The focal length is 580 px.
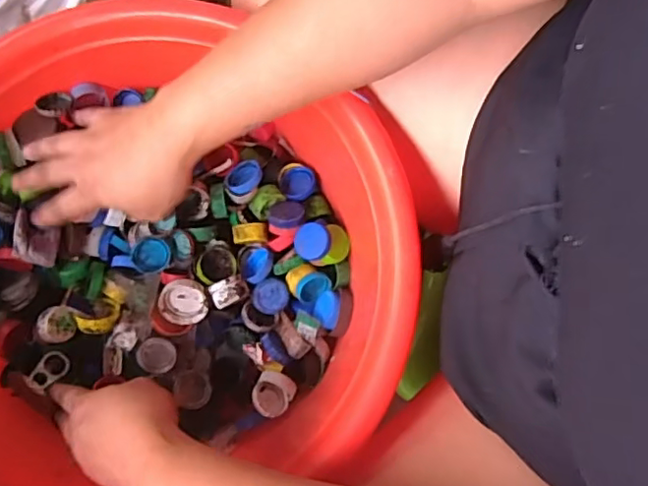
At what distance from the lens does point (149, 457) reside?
345mm

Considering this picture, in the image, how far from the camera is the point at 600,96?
0.766ft

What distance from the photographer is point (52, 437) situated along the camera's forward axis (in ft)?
1.49

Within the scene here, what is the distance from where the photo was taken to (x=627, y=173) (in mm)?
218

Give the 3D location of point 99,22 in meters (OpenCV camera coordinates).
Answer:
(-0.171, -0.169, 0.432)

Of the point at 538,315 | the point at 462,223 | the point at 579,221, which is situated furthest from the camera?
the point at 462,223

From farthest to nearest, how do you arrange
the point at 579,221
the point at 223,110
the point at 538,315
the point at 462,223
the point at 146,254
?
the point at 146,254
the point at 462,223
the point at 223,110
the point at 538,315
the point at 579,221

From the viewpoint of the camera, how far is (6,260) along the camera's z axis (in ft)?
1.50

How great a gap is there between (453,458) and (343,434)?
6.9cm

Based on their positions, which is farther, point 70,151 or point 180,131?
point 70,151

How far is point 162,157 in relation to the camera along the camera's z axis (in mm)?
376

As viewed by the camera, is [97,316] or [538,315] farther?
[97,316]

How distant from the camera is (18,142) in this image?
45.7 centimetres

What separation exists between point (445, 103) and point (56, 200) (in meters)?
0.29

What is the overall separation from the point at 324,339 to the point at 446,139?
19.2 cm

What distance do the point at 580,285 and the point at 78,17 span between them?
395 millimetres

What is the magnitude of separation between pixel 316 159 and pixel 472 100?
0.15 m

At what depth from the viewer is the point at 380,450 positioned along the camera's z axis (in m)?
0.40

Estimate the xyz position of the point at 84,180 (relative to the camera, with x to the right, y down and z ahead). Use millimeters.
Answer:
(-171, -45, 407)

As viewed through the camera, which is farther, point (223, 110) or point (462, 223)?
point (462, 223)

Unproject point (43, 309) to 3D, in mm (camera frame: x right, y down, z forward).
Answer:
(-234, 56, 478)

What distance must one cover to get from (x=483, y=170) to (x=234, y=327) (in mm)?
245

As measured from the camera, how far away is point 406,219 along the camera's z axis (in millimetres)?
391
